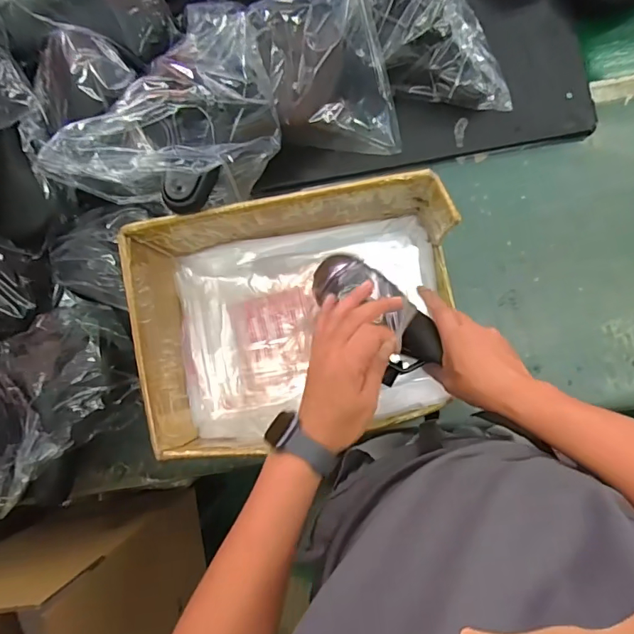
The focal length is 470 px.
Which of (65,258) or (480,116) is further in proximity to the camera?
(480,116)

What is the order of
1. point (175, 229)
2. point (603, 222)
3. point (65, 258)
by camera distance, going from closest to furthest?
point (175, 229) < point (65, 258) < point (603, 222)

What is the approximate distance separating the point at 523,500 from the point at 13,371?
68.3cm

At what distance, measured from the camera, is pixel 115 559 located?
0.690m

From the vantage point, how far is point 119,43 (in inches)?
25.08

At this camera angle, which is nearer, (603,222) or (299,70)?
(299,70)

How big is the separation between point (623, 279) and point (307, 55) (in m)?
0.592

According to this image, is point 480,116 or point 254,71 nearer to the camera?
point 254,71

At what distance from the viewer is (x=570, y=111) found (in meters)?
0.745

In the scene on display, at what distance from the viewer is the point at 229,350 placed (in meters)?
0.729

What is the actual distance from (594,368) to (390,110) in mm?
509

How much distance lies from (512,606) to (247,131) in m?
0.557

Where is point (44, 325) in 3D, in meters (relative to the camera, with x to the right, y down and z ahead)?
(-0.430, 0.013, 0.736)

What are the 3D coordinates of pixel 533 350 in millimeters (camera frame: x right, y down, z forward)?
(345, 54, 743)

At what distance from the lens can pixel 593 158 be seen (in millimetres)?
749

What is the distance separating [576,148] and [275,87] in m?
0.489

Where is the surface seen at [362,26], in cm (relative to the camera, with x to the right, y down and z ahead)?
(6.3, -40.4, 64.9)

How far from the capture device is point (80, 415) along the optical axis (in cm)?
67.1

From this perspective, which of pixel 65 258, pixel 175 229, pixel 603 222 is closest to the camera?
pixel 175 229

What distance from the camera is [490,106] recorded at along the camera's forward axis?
725mm

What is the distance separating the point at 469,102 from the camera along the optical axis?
73.9 centimetres

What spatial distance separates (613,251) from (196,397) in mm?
693

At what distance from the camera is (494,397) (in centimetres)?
49.9
